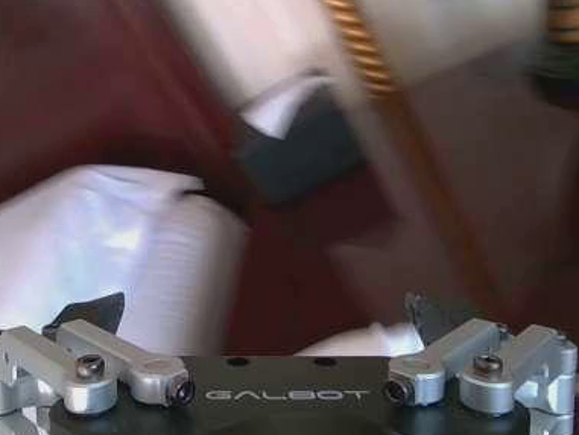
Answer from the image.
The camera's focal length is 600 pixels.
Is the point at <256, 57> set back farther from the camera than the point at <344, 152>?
Yes

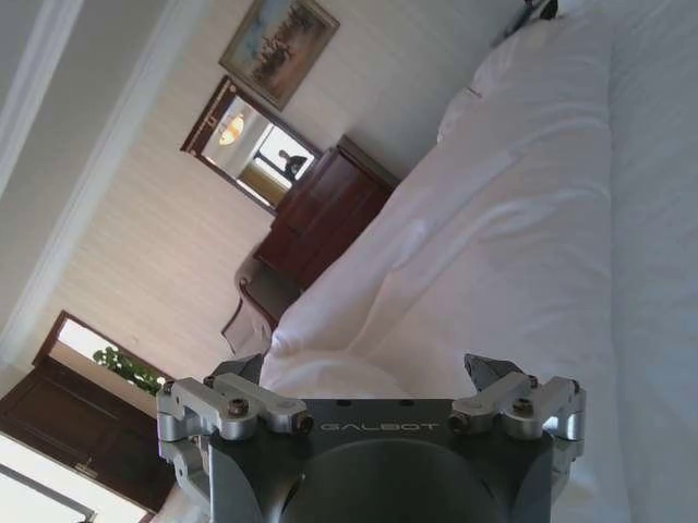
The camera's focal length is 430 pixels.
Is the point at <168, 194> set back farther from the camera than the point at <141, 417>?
No

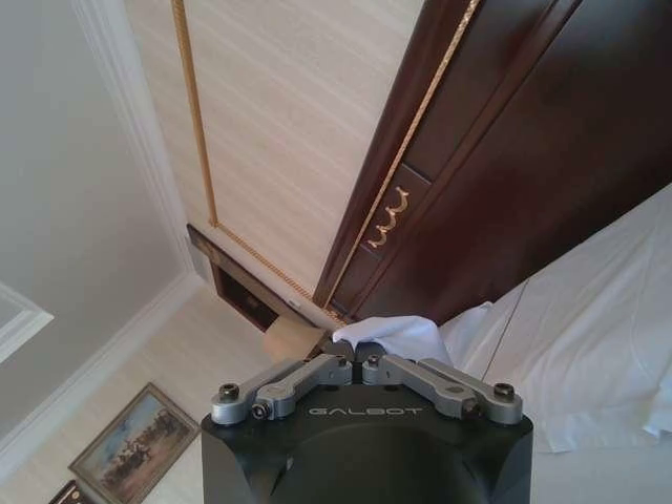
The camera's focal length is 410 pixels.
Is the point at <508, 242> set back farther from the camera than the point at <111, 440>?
No

